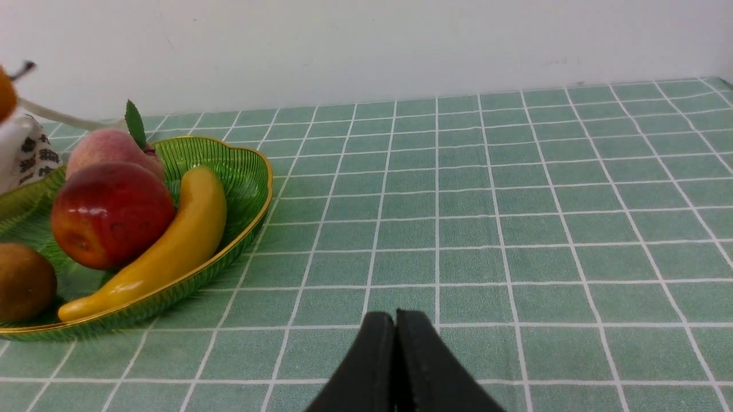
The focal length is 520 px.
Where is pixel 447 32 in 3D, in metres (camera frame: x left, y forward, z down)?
(-0.073, 0.545, -0.192)

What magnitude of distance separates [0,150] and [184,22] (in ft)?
0.744

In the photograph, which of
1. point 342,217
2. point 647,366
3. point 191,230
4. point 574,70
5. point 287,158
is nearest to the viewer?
point 647,366

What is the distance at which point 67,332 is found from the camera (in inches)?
12.36

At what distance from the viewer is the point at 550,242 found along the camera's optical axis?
361 millimetres

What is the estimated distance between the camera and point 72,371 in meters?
0.319

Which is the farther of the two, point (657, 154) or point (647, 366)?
point (657, 154)

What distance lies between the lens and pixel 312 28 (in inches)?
21.97

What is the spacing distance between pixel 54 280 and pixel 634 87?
0.545 meters

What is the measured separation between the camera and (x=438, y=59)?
564 millimetres

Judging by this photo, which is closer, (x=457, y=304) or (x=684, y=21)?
(x=457, y=304)

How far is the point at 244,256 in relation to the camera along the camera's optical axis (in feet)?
1.287

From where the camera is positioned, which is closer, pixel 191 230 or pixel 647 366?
pixel 647 366

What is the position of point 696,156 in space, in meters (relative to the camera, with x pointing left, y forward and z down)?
(-0.258, 0.422, -0.048)

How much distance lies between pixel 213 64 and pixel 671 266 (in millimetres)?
502

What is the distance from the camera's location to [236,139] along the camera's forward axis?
21.97 inches

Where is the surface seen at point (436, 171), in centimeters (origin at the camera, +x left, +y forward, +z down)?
(-5.1, 45.4, -3.8)

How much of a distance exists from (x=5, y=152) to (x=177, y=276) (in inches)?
9.55

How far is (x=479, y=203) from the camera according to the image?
40.7 cm

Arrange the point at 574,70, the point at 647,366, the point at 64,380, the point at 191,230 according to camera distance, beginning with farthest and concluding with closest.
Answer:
1. the point at 574,70
2. the point at 191,230
3. the point at 64,380
4. the point at 647,366

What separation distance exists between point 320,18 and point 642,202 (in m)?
0.363

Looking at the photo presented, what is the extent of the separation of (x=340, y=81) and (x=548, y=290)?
14.47 inches

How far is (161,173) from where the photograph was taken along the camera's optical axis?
0.457m
